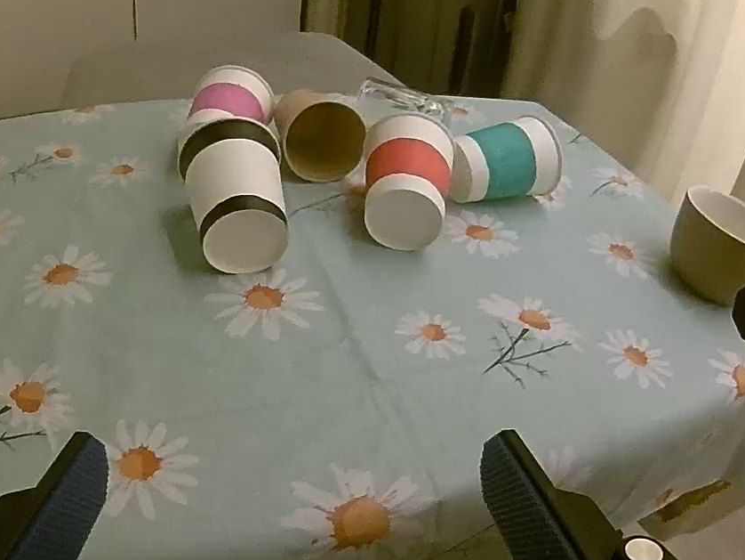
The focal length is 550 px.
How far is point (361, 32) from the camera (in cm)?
127.6
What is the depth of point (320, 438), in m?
0.26
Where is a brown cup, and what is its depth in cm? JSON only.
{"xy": [322, 133], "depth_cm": 44.8}
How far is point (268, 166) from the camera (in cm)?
35.1
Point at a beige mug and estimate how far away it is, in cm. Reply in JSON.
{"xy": [727, 247], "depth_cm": 32.4}
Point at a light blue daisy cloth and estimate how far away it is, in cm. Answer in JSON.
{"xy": [292, 423], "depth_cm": 26.3}
